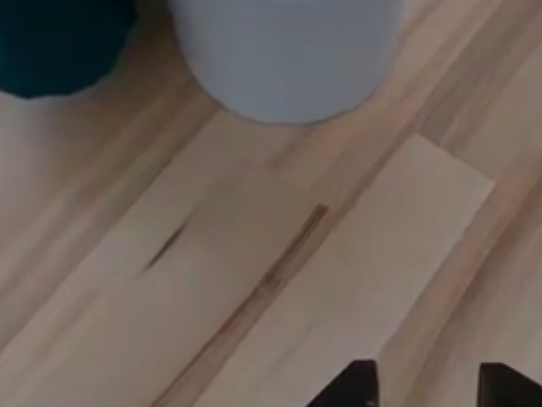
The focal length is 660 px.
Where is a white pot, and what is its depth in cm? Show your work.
Position in the image: (288, 43)
Endpoints: (174, 19), (399, 19)
Size in the image = 399 - 174 = 225 px
Physical size: about 8.4 cm
Depth = focal length * physical size / size in the image = 660 * 8.4 / 225 = 24.6 cm
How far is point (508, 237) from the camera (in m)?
0.27
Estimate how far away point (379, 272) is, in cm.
25.7
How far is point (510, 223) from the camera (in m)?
0.27
